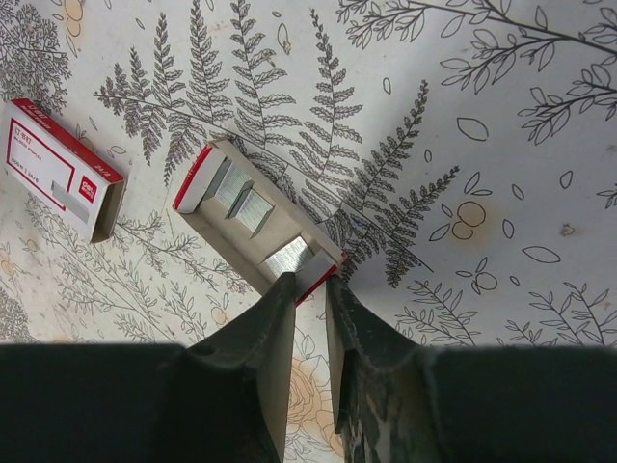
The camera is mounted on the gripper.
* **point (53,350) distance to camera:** 3.4 cm
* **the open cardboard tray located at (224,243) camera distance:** 16.7 cm
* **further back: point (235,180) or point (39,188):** Point (39,188)
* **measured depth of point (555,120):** 10.5 cm
